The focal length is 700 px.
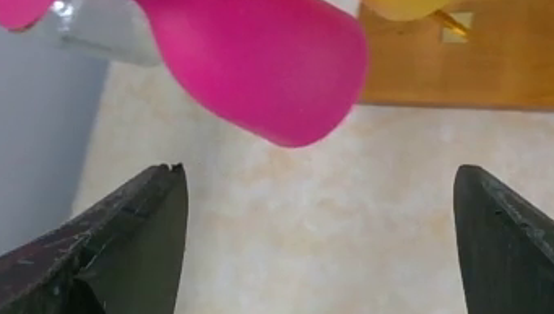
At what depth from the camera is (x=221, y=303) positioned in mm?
681

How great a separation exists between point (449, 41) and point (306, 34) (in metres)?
0.222

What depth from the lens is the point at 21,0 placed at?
10.95 inches

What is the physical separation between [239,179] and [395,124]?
0.190m

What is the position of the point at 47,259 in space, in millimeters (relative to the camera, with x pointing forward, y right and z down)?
(95, -29, 13)

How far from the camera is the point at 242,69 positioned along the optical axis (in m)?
0.329

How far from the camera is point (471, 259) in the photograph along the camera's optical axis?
0.428ft

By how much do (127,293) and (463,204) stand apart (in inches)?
2.60

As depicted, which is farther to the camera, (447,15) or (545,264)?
(447,15)

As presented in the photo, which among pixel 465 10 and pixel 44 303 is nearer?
pixel 44 303

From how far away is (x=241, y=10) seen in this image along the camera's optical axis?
32.3 cm

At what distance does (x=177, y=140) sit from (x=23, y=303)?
0.715 metres

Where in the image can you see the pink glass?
[254,49]

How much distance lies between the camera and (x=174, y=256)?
14.2 cm

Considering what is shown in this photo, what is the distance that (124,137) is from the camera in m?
0.876

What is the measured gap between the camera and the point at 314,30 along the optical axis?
341 millimetres

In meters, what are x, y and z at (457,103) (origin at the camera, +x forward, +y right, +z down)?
(0.514, 0.135, -0.040)

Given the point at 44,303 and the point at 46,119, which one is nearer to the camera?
the point at 44,303
